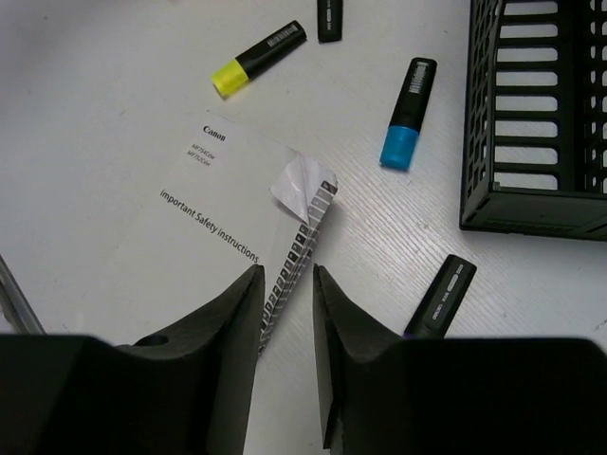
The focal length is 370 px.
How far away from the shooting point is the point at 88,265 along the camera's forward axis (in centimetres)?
37.4

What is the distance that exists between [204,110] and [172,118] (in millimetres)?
37

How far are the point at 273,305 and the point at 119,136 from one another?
262mm

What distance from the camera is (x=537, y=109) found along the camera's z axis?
0.312 metres

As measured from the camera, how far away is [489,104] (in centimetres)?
23.6

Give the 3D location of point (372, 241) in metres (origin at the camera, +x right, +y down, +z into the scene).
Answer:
(0.059, 0.007, 0.319)

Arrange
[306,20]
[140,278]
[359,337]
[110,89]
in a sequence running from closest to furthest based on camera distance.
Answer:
[359,337] → [140,278] → [306,20] → [110,89]

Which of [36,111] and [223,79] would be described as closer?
[223,79]

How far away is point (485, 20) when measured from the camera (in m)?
0.277

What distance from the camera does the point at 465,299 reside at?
29.3 cm

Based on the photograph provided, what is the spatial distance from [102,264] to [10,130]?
22.5 cm

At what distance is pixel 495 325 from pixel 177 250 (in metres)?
0.280

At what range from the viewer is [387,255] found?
0.314 meters

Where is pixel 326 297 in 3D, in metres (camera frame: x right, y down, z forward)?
(0.007, 0.019, 0.108)

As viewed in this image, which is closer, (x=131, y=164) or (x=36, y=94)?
(x=131, y=164)

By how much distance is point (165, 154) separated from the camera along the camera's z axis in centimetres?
38.4

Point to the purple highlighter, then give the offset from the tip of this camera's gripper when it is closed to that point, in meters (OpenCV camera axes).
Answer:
(444, 296), offset (0.114, 0.032, 0.136)

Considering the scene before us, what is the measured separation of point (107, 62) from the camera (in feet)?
1.409
